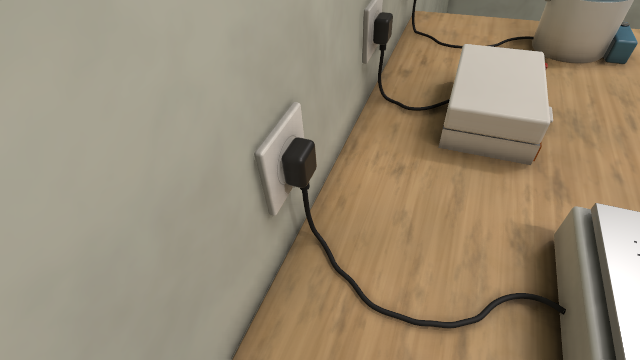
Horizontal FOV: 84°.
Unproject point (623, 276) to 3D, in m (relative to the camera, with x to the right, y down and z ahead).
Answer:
(0.263, 0.084, 0.309)

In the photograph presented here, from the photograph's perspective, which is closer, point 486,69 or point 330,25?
point 330,25

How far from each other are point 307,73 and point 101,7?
241 mm

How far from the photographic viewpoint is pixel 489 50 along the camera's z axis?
1.999 feet

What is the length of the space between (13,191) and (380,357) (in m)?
0.319

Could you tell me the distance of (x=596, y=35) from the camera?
0.665 meters

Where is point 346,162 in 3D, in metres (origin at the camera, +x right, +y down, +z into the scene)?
(0.040, -0.027, 0.541)

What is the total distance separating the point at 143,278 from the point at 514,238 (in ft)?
1.323

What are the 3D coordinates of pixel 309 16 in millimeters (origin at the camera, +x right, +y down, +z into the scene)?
(-10, -160, 348)

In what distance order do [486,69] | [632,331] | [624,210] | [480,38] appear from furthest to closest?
[480,38] → [486,69] → [624,210] → [632,331]

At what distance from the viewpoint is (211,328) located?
0.304 metres

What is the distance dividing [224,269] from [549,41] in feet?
2.507

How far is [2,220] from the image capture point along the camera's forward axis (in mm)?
134

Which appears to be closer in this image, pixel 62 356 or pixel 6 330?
pixel 6 330

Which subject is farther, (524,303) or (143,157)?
(524,303)

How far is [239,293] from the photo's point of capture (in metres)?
0.340

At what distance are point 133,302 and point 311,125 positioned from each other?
271 millimetres

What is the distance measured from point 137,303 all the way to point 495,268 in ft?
1.189

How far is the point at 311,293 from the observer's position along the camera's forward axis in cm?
39.4

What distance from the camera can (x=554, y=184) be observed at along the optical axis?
487 millimetres

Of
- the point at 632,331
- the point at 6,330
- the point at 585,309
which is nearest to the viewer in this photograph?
the point at 6,330

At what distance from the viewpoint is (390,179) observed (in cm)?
51.1

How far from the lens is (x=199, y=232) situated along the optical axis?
25.6 cm
